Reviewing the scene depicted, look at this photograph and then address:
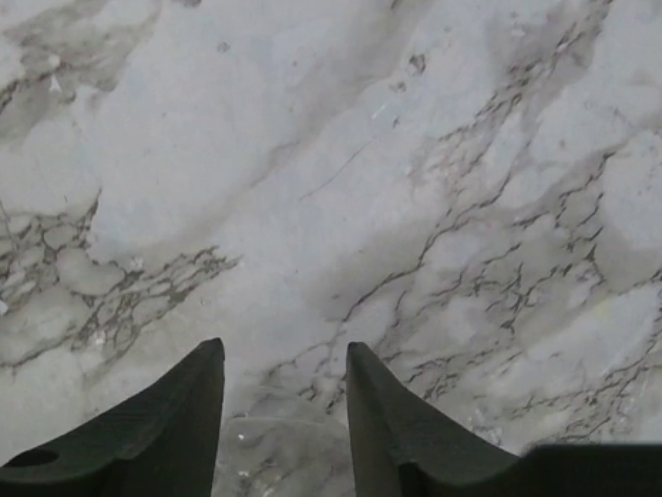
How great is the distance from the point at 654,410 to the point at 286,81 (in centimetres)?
19.0

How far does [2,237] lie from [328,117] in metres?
0.131

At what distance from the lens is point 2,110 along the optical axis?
209 millimetres

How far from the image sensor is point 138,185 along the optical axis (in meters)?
0.210

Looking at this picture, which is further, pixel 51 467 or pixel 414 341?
pixel 414 341

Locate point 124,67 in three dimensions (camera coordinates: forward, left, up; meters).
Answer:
(0.213, 0.079, 0.069)

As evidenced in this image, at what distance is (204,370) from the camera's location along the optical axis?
0.121m

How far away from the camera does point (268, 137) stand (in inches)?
8.44

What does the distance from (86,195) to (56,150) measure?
0.068 feet

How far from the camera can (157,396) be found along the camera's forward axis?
102 mm

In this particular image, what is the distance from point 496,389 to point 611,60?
136mm

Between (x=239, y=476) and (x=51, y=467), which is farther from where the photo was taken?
(x=239, y=476)

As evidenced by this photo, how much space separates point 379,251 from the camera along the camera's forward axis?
0.699ft

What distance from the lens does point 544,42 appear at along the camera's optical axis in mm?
224

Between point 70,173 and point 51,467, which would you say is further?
point 70,173

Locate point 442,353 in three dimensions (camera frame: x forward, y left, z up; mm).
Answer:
(211, -42, -40)

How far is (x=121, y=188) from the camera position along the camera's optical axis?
8.24 inches

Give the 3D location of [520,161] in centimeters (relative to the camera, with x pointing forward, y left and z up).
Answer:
(21.9, -7.3, 3.3)

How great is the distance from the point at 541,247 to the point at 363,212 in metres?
0.070

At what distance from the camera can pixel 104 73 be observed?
8.37 inches

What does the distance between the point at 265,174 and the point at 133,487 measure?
153 mm
